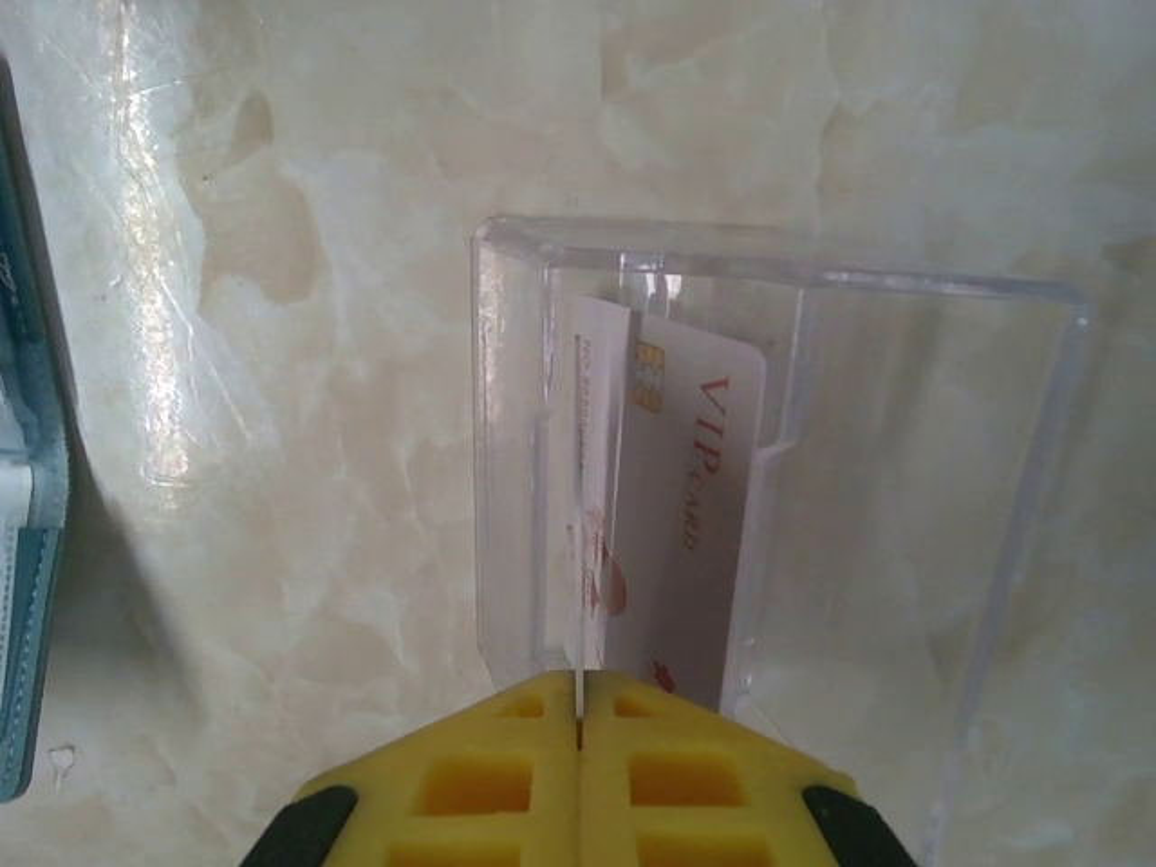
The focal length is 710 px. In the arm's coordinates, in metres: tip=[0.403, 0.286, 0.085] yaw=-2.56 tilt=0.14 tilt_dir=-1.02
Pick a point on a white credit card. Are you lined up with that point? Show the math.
White credit card: at (676, 407)
Going straight down, the gripper lands at: (578, 529)
Offset right in the image ≈ 0.015 m
Offset up in the image ≈ 0.032 m
Image right, in the arm's axes = (cos(yaw), sin(yaw)) = (cos(-2.56), sin(-2.56)) = (-0.836, -0.549)
Image up, in the arm's axes = (-sin(yaw), cos(yaw)) = (0.549, -0.836)
Move = offset right × image right + offset up × image up = 0.015 × (-0.836, -0.549) + 0.032 × (0.549, -0.836) = (0.005, -0.035) m
Target = tip + move = (0.403, 0.286) + (0.005, -0.035) = (0.408, 0.251) m
Distance to move = √(0.005² + (-0.035)²) = 0.035 m
Lined up (within 0.02 m)? 0.035 ≥ 0.02, so no
